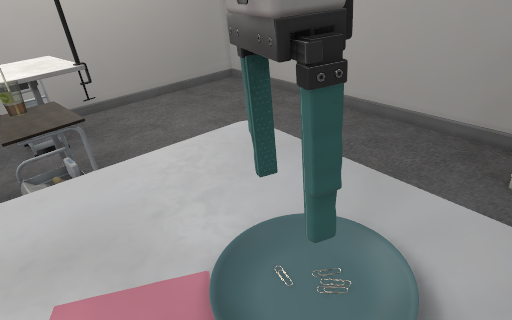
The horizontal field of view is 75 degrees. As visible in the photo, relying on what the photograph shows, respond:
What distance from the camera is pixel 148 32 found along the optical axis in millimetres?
3534

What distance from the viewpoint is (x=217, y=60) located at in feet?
13.451

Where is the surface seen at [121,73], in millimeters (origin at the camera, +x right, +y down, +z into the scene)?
(-1407, -905, 3513)

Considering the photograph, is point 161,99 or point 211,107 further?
point 161,99

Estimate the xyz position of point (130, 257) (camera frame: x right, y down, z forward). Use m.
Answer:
(-0.140, 0.108, 0.374)

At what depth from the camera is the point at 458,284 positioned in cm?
29.9

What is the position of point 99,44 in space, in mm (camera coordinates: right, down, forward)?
(-1542, -1138, 3307)

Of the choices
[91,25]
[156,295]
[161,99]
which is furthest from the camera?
[161,99]

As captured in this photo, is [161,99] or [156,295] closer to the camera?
[156,295]

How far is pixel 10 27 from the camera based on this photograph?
2.876 meters

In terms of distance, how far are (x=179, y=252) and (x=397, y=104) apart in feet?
8.052

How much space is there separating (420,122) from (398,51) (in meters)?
0.520

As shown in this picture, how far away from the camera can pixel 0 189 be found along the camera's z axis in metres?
2.186

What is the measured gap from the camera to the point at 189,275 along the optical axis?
0.340 m

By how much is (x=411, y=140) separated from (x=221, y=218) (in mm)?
2097

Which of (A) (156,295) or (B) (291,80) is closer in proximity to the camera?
(A) (156,295)

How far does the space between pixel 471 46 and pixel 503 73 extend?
23.4 cm

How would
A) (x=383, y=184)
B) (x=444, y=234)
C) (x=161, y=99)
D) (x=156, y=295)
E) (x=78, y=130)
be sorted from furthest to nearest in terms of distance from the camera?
(x=161, y=99)
(x=78, y=130)
(x=383, y=184)
(x=444, y=234)
(x=156, y=295)

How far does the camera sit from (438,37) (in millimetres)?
2088

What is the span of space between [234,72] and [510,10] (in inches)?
116.26

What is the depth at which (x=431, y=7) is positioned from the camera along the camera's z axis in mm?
2061

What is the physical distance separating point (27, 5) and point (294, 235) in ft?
11.568

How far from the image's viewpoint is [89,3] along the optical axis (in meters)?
3.148
